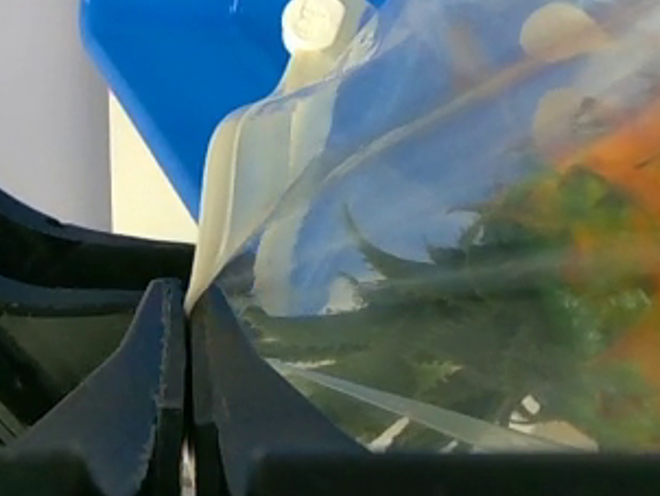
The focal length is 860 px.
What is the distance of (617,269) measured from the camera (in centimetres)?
19.9

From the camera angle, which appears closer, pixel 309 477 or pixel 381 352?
pixel 309 477

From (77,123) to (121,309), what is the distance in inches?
29.00

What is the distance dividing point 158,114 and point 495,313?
39.4cm

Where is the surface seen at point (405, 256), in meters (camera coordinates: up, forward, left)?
(-0.002, 0.174, -0.014)

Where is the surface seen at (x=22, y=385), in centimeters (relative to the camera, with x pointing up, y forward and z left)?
(-4.2, 25.2, 9.3)

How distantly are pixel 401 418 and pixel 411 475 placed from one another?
13.2 centimetres

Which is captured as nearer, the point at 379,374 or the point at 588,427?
the point at 379,374

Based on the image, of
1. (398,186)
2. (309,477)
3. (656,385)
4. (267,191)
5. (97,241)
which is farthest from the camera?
(97,241)

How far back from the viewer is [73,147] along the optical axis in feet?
3.06

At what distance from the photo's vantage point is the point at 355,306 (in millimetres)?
165

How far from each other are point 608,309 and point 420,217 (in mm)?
48

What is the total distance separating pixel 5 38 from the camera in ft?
2.96

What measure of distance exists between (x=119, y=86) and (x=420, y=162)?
0.43 meters

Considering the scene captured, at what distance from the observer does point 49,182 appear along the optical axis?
91.2cm

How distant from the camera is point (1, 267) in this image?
0.29m

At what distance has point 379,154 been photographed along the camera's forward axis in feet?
0.59

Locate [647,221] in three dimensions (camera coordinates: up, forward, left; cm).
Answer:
(0.6, 20.6, -7.1)

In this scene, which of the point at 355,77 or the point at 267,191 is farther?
the point at 355,77

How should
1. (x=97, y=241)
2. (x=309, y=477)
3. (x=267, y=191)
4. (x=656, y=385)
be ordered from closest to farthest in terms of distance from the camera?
(x=309, y=477)
(x=267, y=191)
(x=656, y=385)
(x=97, y=241)

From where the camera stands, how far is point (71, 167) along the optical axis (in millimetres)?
930

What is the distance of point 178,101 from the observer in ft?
1.82

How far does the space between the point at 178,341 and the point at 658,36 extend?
0.17 metres
